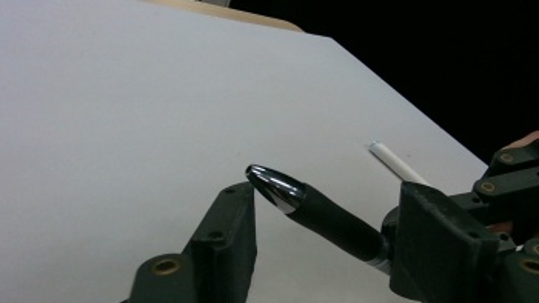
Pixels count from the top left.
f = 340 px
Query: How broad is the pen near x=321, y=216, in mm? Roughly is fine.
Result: 11 mm
